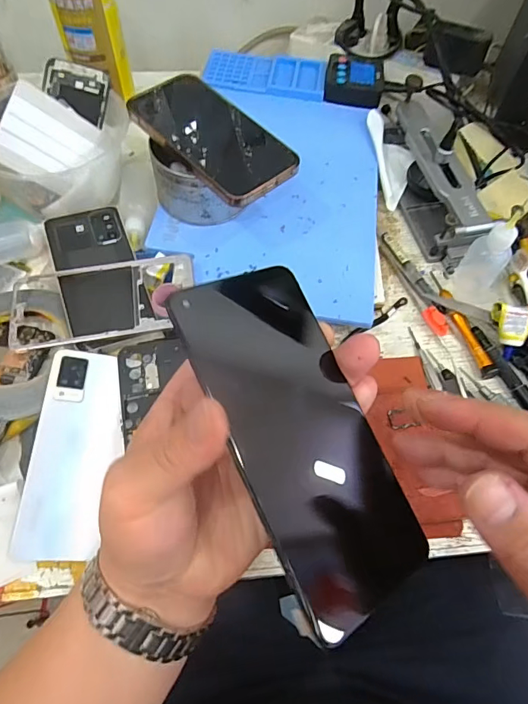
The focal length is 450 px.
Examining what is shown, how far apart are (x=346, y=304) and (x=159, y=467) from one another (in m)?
0.268

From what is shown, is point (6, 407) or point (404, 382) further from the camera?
point (404, 382)

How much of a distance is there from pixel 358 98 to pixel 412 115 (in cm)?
7.2

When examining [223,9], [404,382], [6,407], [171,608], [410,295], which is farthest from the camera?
[223,9]

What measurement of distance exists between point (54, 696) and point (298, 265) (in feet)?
1.157

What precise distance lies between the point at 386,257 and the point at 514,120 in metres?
0.266

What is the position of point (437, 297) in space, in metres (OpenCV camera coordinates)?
(0.168, -0.053, 0.437)

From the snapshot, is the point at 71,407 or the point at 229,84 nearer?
the point at 71,407

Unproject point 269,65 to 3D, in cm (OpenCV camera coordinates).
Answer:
(0.6, -36.6, 57.5)

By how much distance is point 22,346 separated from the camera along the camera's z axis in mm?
376

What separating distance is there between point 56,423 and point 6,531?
80mm

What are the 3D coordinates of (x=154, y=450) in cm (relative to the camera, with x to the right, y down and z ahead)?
(-4.5, 4.1, 18.6)

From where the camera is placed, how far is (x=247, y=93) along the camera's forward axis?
0.548 metres

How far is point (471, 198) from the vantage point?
0.453 m

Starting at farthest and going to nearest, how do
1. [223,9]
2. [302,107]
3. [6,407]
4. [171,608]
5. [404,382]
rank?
[223,9] → [302,107] → [404,382] → [6,407] → [171,608]

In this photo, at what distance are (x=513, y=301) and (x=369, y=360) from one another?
12.39 inches

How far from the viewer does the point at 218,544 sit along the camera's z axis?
22.0 centimetres

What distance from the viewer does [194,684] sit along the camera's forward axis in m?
0.409

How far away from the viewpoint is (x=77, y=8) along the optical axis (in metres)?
0.446

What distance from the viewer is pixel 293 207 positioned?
18.23 inches

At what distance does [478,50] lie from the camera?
0.545 metres

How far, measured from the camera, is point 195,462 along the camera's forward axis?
18.0 cm

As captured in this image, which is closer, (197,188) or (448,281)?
(197,188)
